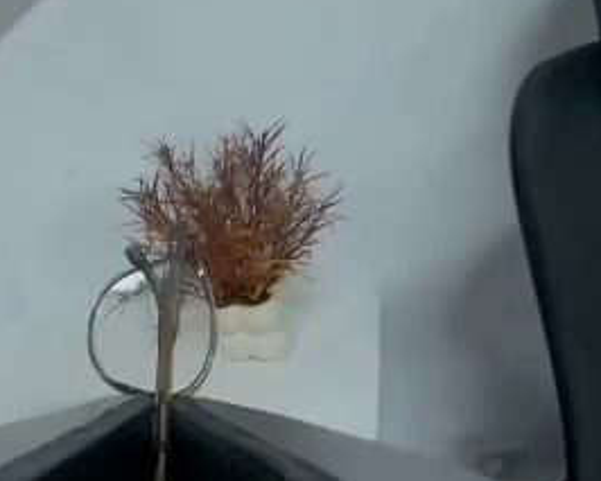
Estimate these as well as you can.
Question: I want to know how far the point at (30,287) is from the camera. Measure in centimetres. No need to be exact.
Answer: 63

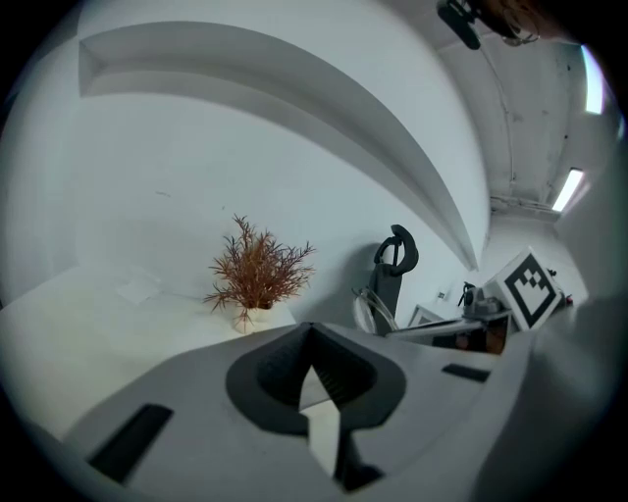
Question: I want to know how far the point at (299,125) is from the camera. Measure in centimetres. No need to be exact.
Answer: 37

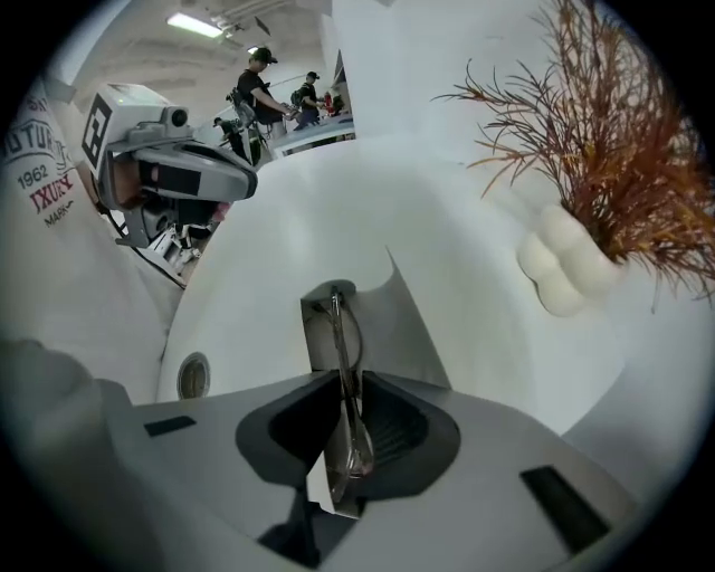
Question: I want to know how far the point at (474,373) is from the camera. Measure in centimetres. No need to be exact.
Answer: 10

